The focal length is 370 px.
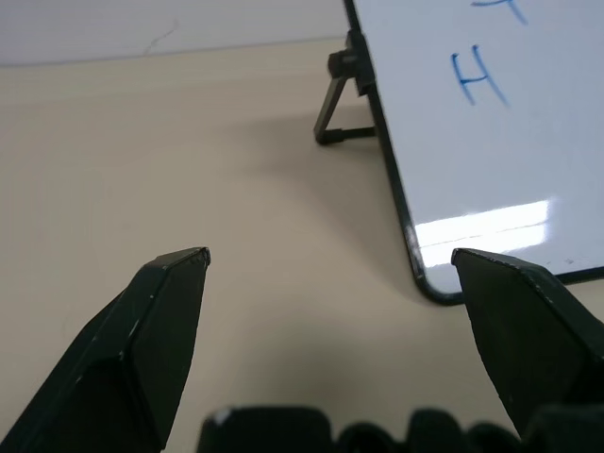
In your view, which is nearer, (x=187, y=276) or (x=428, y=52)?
(x=187, y=276)

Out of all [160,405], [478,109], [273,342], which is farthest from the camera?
[478,109]

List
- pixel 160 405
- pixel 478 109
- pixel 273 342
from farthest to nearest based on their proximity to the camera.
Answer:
pixel 478 109
pixel 273 342
pixel 160 405

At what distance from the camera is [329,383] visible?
0.134m

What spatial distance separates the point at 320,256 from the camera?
194 millimetres

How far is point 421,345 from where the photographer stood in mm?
143

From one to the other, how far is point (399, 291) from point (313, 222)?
0.070 metres

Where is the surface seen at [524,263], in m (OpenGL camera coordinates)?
(0.048, -0.008, -0.080)

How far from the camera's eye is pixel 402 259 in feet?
0.618

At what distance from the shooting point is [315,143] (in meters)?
0.308

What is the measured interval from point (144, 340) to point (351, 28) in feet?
0.619

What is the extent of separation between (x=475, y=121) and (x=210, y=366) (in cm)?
16.4

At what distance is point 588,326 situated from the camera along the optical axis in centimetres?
6.3

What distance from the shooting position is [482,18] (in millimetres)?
199

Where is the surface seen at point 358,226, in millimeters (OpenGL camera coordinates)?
(32, 1, -215)

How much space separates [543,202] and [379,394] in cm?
11.7

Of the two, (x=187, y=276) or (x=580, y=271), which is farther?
(x=580, y=271)

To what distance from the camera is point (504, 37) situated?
196 mm

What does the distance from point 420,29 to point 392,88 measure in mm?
41

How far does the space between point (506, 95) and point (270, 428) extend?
19.8 centimetres

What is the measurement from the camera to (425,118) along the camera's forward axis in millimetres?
181

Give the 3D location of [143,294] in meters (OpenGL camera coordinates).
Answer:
(-0.029, -0.012, -0.069)
